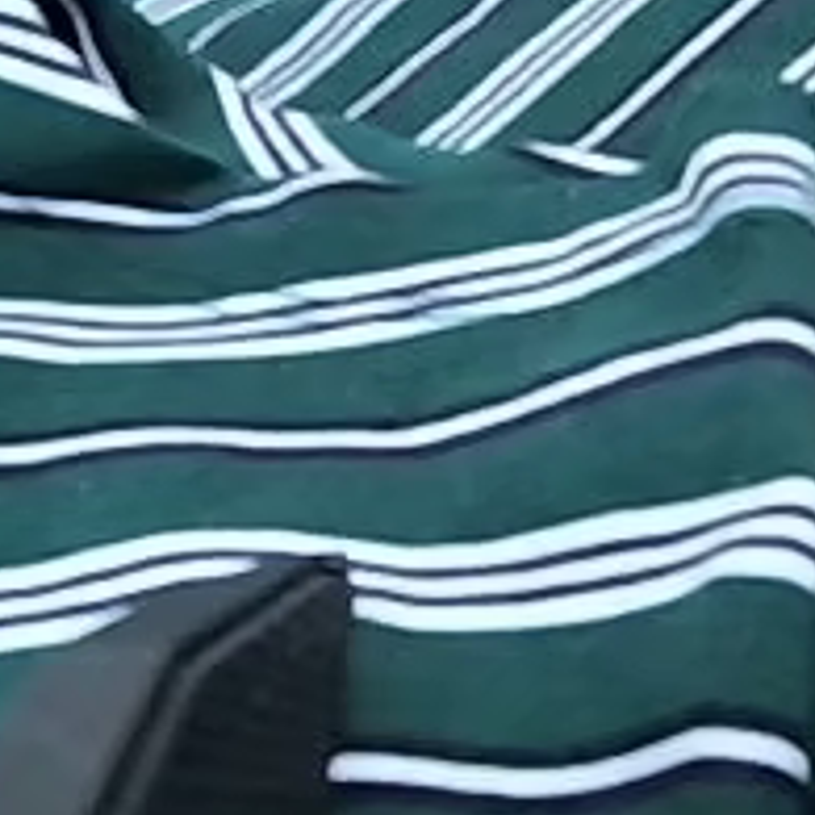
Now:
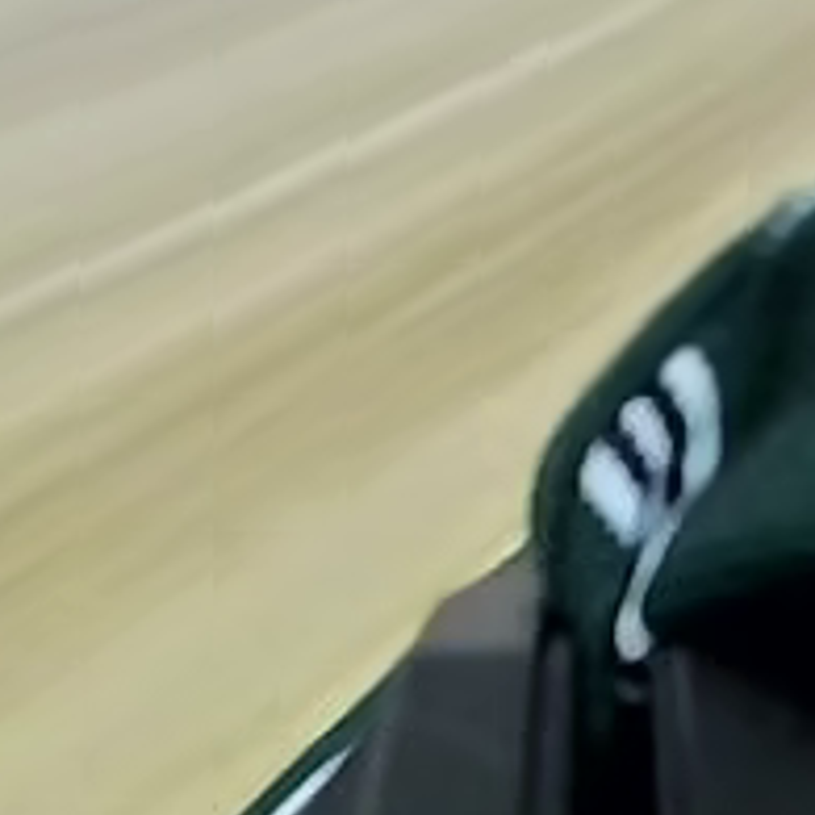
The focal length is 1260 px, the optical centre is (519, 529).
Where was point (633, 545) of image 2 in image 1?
moved
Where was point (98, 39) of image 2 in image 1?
out of view
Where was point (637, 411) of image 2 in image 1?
moved
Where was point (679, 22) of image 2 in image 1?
out of view
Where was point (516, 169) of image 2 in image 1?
out of view
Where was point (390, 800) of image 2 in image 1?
on the gripper
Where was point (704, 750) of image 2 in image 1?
on the gripper
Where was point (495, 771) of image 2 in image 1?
on the gripper
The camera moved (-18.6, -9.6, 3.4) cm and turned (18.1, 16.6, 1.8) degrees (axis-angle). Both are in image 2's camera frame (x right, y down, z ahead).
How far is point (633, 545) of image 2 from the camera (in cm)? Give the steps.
Match in image 1: it moved, so can't triangulate
Depth ≈ 7.7 cm
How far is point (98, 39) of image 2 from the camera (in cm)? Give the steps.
Match in image 1: out of view, so can't triangulate
Depth ≈ 48.6 cm
